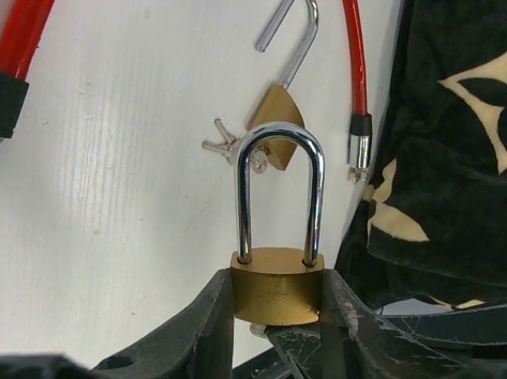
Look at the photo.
Q1. What's the distance to the brass padlock located at <276, 279> from the camera position, in centimetres?
A1. about 13.1 cm

Q2. Teleop here, how wide is the brass padlock located at <276, 279> so I can set the jaws, in centimetres?
A2. about 2.5 cm

